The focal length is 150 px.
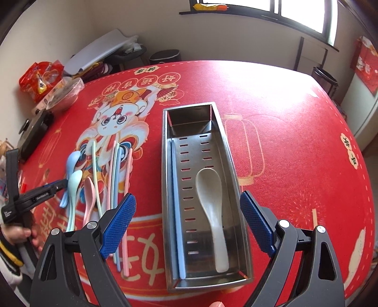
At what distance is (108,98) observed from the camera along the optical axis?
0.39m

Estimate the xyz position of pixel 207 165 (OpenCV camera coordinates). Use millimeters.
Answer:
(33, 13, 232)

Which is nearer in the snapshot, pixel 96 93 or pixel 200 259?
pixel 200 259

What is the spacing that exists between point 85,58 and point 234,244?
45.88 inches

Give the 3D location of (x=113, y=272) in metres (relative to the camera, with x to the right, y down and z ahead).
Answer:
(-0.113, 0.178, 0.151)

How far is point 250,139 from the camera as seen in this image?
25.0 cm

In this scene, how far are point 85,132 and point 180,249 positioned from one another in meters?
0.36

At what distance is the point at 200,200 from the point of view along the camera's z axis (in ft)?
0.66

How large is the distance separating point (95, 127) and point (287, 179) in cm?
44.0

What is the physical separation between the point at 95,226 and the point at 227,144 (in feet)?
0.60

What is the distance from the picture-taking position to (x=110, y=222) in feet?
0.25

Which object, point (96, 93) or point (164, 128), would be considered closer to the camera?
point (164, 128)

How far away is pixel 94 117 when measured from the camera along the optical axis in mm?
353

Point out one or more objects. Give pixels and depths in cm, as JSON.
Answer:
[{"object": "white spoon", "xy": [213, 208], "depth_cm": 19.4}, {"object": "steel utensil tray", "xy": [236, 189], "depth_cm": 16.6}, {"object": "red printed tablecloth", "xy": [295, 151], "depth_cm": 22.4}]

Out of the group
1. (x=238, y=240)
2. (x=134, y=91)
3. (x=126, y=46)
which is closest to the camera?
(x=238, y=240)

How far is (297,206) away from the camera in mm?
173

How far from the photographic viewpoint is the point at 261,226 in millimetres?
76

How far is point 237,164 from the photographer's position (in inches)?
8.98
